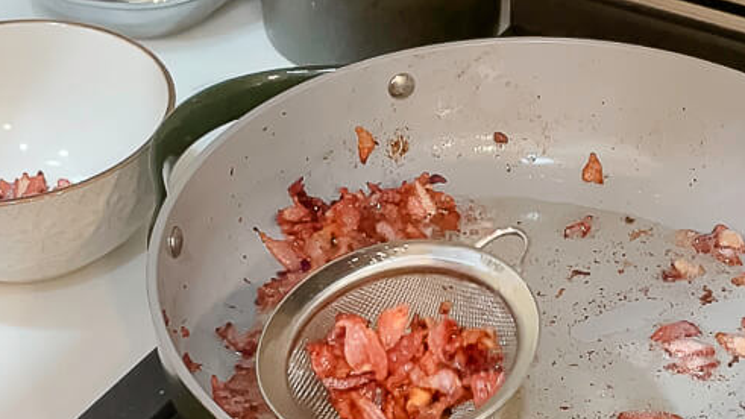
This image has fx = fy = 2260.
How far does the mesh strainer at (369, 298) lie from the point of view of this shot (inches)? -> Around 31.1in.
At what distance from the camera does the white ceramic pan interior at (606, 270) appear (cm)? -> Around 83.2cm.
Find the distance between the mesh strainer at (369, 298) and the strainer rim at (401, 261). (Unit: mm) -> Around 18mm.
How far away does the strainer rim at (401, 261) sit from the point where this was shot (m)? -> Around 0.794m.
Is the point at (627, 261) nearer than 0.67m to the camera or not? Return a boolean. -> False
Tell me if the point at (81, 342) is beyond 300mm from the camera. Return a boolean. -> True
